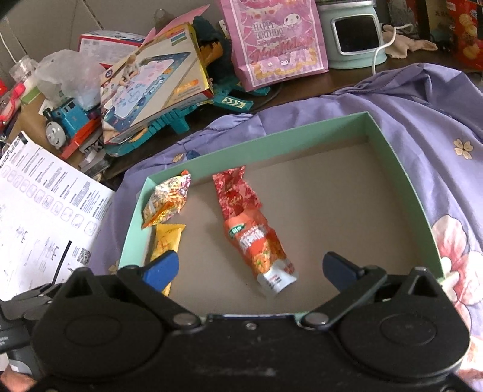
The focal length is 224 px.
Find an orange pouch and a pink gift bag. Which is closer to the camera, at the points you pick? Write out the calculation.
Orange pouch: pixel (262, 250), depth: about 25.1 cm
Pink gift bag: pixel (277, 42), depth: about 37.4 cm
Depths: 25.1 < 37.4
Answer: orange pouch
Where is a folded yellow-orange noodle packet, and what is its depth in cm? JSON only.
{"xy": [167, 200], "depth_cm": 30.8}
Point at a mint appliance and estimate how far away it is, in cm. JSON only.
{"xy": [353, 33], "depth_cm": 36.2}
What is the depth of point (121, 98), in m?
0.463
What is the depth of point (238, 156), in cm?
33.7
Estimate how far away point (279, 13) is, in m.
0.316
